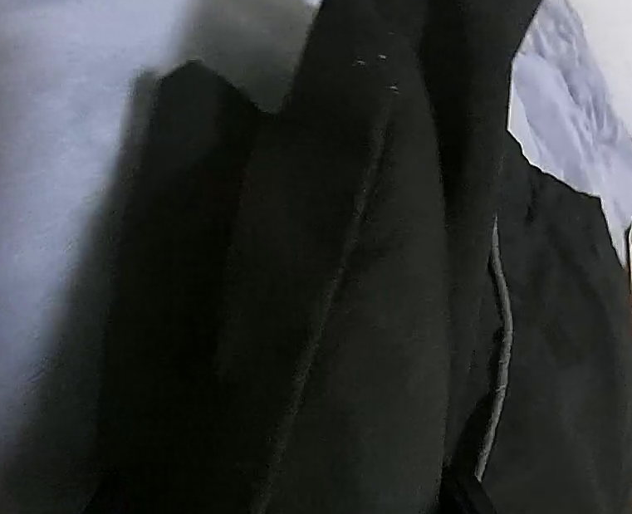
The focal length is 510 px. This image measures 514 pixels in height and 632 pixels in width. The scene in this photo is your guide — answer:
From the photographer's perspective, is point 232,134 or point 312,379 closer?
point 312,379

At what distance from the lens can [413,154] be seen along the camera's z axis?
10.3 cm

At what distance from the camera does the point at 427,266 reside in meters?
0.10

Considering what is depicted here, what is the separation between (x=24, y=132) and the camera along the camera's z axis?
0.09 m

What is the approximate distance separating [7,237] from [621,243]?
33.98 inches

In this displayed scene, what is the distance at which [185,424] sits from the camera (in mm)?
100

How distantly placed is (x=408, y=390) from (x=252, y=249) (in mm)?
40

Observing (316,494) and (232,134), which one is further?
(232,134)

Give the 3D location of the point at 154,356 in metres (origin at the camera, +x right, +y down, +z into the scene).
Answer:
(-0.035, 0.021, 0.105)

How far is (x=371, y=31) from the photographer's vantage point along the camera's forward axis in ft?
0.37

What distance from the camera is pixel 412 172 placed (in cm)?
10.2

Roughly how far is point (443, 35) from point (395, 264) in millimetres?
66

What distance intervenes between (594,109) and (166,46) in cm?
65.0

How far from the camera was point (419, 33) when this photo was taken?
0.398 ft

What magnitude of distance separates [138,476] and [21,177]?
0.222 ft

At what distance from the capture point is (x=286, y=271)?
9.5cm

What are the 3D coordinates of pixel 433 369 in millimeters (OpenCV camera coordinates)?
(23, 21, 96)

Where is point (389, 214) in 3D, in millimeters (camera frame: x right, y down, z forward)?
(14, -8, 98)

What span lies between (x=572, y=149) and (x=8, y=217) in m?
0.54

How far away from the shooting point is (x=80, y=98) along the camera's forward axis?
0.337ft

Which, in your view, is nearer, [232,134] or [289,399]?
[289,399]
